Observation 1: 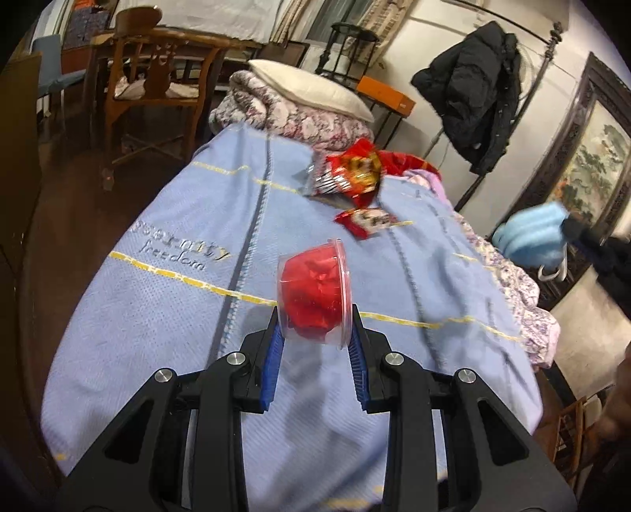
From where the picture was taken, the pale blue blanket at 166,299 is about 0.130m away.
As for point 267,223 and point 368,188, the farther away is point 368,188.
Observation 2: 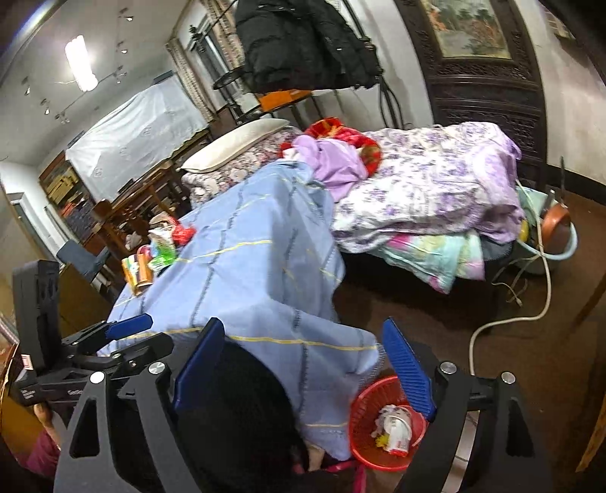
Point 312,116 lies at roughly 1.640m from the camera.
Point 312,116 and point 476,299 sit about 1.721m from each other.
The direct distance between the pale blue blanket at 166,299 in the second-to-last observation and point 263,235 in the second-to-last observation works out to 0.102m.
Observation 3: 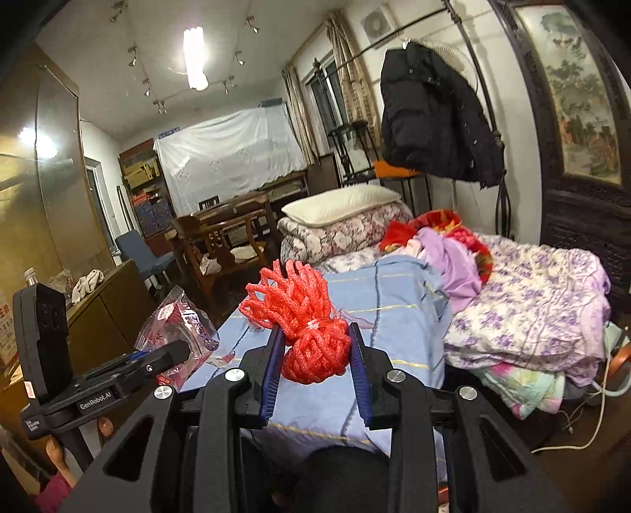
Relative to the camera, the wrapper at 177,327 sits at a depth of 0.174m.
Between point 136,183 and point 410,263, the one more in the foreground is point 410,263.
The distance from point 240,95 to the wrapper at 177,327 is 3.875m.
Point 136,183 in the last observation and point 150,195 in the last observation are 0.311m apart.
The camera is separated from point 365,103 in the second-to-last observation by 1.226m.
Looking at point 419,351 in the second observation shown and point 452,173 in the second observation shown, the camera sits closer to point 419,351 in the second observation shown.
